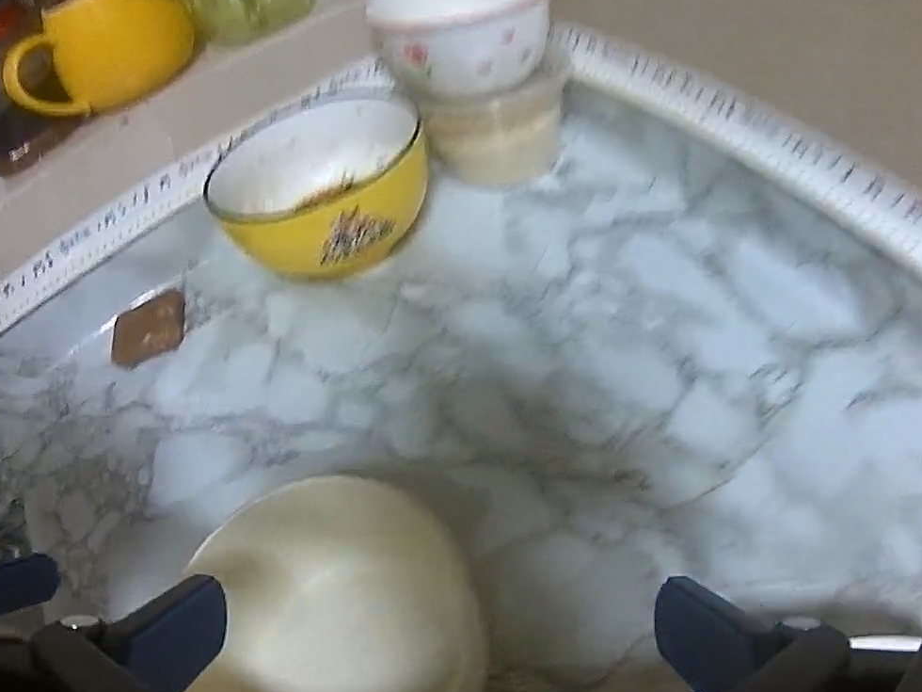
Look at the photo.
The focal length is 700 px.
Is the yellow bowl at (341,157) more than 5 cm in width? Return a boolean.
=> True
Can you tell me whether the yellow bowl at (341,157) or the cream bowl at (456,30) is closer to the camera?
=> Of the yellow bowl at (341,157) and the cream bowl at (456,30), the lower depth value goes to the cream bowl.
